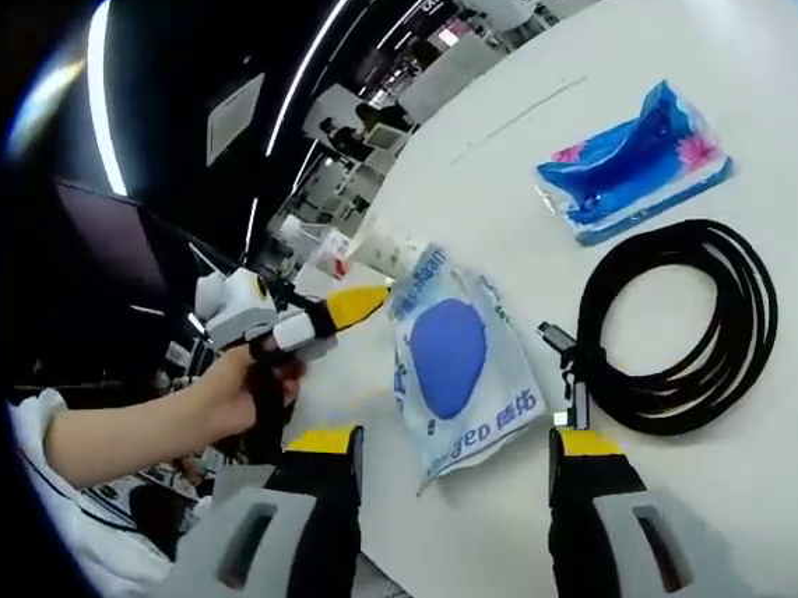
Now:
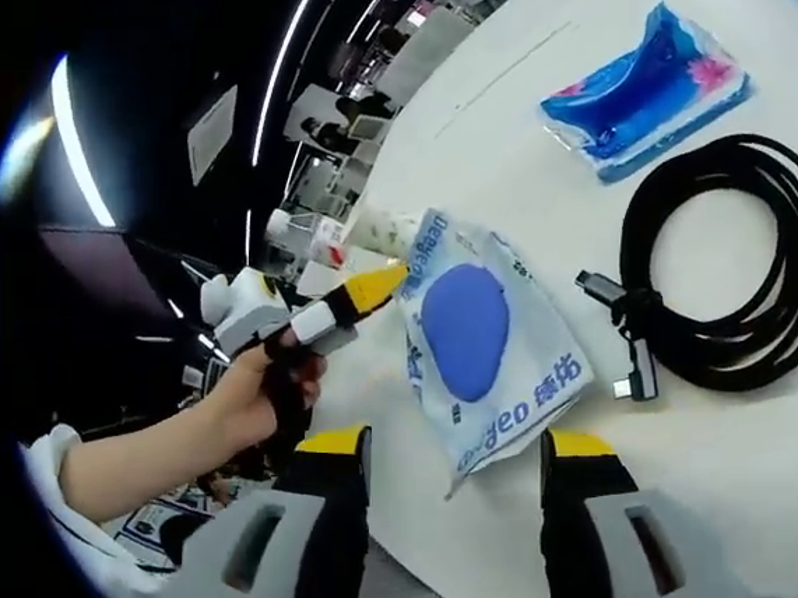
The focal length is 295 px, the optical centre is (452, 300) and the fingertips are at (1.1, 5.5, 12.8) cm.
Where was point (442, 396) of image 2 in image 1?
[420, 410]
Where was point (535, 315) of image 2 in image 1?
[507, 352]
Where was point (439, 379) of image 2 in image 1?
[420, 395]
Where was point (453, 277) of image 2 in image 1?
[443, 308]
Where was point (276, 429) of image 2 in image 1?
[254, 422]
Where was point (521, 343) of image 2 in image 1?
[493, 374]
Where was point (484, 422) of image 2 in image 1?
[453, 436]
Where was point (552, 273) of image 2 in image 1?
[526, 319]
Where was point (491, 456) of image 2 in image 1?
[455, 464]
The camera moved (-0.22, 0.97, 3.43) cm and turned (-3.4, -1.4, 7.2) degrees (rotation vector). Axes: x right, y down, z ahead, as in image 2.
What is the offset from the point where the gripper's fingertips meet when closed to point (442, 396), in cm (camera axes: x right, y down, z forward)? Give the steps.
In image 1: (420, 410)
Lens distortion: small
Corrected for the turn = (420, 410) rotated by (3.4, 1.4, -7.2) degrees = (440, 393)
Disparity in y = 393 - 396 = -3 px, too small to triangulate
Depth ≈ 20.0 cm
Right of the camera ≈ -0.7 cm
Down from the camera ≈ 6.7 cm
Offset = (right, down, depth) - fingertips = (-0.7, 6.7, 20.0) - (1.1, 5.5, 12.8) = (-1.8, 1.2, 7.2) cm
Would the fingertips close on that exact spot? no
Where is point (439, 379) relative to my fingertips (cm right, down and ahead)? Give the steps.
In image 1: (420, 395)
Lens distortion: small
Corrected for the turn = (420, 395) rotated by (3.4, 1.4, -7.2) degrees = (439, 379)
Disparity in x = 439 - 439 = 0 px, too small to triangulate
Depth ≈ 20.9 cm
Right of the camera = (x - centre x) × depth / focal length = (439 - 452) × 20.9 / 295 = -0.9 cm
Down from the camera = (y - centre y) × depth / focal length = (379 - 300) × 20.9 / 295 = 5.6 cm
Offset = (right, down, depth) - fingertips = (-0.9, 5.6, 20.9) - (1.1, 5.5, 12.8) = (-2.0, 0.1, 8.1) cm
Would the fingertips close on that exact spot? no
